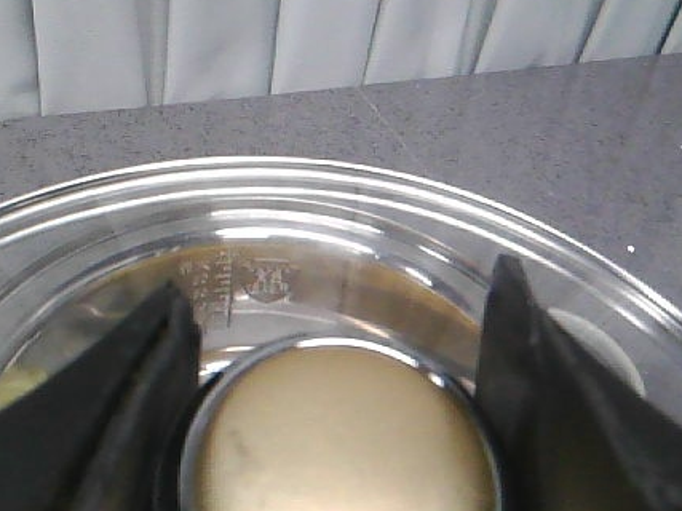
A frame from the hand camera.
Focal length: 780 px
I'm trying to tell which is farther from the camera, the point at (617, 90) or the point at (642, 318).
point at (617, 90)
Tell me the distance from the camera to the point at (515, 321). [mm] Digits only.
116
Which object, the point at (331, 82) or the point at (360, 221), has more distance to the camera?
point at (331, 82)
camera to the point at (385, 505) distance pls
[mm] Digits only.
95
